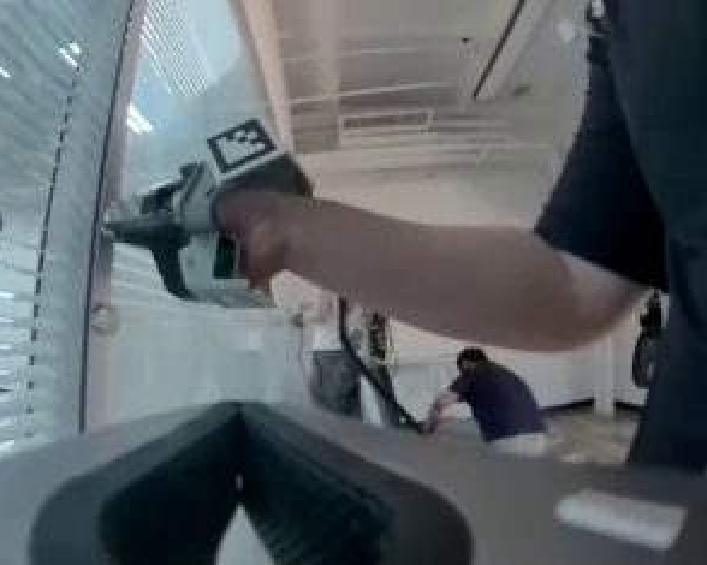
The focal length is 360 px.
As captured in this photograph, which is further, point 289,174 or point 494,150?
point 494,150

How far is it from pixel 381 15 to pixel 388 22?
0.374 feet

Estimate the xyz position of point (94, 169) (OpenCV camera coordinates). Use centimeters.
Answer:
(-27.0, -11.9, 30.6)

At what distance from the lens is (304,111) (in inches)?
151.01

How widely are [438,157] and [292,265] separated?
12.834ft

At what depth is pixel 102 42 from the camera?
29.8 cm

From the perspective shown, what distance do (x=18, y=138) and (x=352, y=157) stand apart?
3798 millimetres

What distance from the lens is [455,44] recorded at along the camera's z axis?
313.8cm

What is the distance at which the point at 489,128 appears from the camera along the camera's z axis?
382.1cm

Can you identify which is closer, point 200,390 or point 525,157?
point 200,390

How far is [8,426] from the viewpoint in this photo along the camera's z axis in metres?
0.195

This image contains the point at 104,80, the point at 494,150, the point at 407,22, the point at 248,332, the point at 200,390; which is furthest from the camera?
the point at 494,150

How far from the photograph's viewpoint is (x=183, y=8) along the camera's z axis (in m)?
0.579

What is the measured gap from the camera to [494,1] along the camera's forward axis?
8.694ft

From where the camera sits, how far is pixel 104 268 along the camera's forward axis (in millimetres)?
305

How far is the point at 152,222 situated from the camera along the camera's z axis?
0.282m

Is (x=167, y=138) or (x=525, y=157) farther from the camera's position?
(x=525, y=157)

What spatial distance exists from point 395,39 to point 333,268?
11.465 ft

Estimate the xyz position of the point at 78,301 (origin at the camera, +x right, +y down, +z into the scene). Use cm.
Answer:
(-25.9, 2.8, 28.3)

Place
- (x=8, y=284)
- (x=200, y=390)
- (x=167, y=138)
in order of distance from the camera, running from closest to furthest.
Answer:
(x=8, y=284), (x=167, y=138), (x=200, y=390)

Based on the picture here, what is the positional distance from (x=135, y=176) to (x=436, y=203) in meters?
3.969

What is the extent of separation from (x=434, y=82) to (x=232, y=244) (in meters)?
4.065

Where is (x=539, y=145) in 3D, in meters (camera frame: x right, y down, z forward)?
(2.049, -1.353, 3.803)
